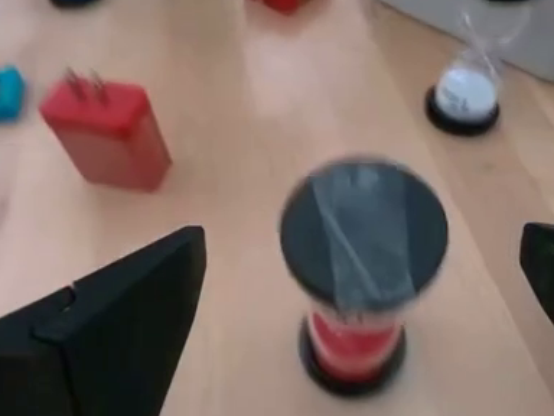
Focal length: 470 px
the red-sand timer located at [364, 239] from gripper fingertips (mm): 17
